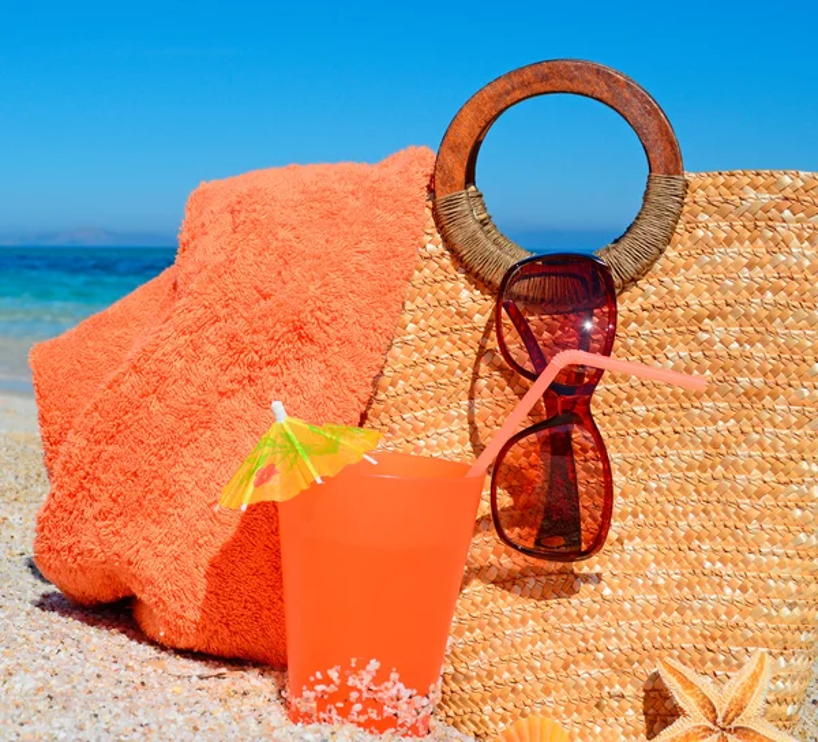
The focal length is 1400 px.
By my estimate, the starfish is 629 mm from the camera.
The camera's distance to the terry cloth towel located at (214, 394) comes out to 682 mm.
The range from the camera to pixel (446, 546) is 600 mm.
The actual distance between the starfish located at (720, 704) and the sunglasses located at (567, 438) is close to 138 mm.
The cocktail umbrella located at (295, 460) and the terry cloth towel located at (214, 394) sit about 112 mm from each other.
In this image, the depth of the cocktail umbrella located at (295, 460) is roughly 583 mm.
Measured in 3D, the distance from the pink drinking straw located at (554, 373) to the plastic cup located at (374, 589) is 121 mm.
